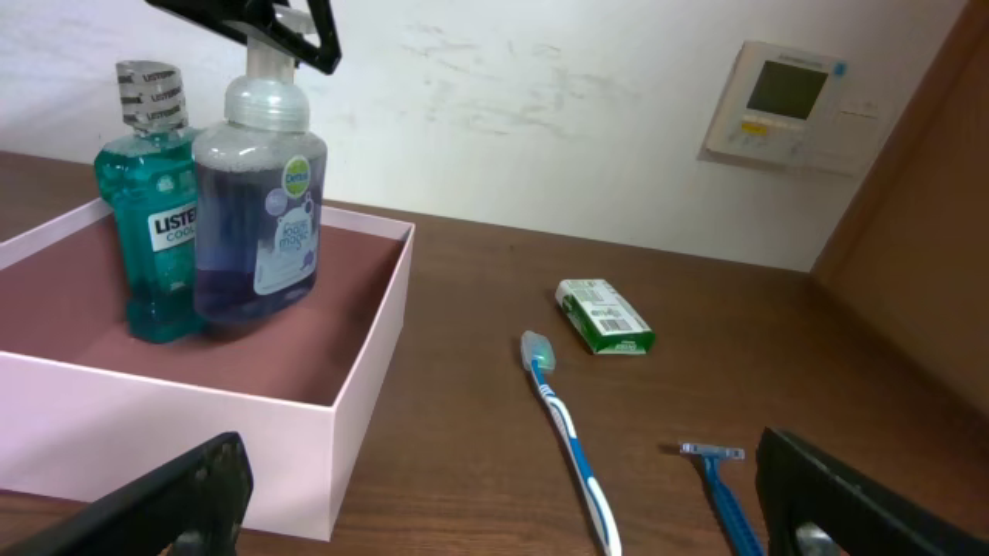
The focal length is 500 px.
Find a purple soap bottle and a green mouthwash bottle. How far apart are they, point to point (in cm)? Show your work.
Purple soap bottle: at (260, 218), depth ≈ 26.2 cm
Green mouthwash bottle: at (149, 203), depth ≈ 28.8 cm
Gap across the image ≈ 7.8 cm
Depth gap = 28.8 - 26.2 = 2.6 cm
Distance = √(gap across the image² + depth gap²) = √(7.8² + 2.6²) = 8.2 cm
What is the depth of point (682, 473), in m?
0.332
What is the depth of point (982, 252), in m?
0.517
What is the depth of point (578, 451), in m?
0.314
